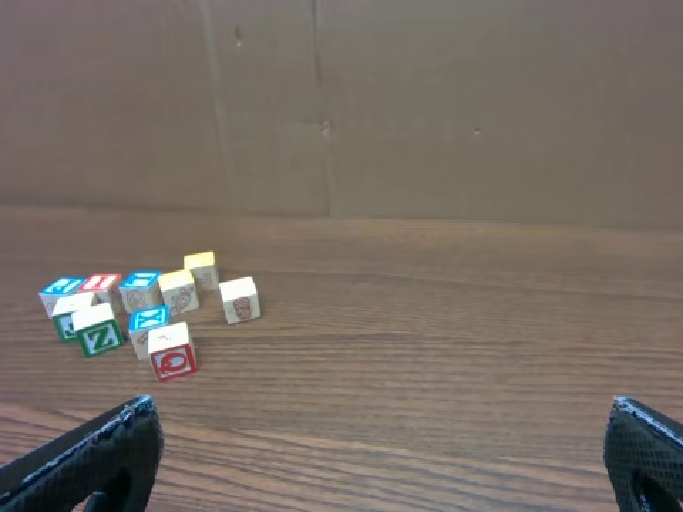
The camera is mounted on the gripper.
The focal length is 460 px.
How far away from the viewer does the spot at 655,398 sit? Its depth is about 31.5 centimetres.
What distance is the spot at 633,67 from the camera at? 48.1 centimetres, roughly.
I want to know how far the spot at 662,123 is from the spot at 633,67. ~7.4 centimetres
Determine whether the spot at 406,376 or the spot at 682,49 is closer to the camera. The closer one is the spot at 406,376.
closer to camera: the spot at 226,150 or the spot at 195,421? The spot at 195,421 is in front.
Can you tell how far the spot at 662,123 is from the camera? Close to 49.8 centimetres.
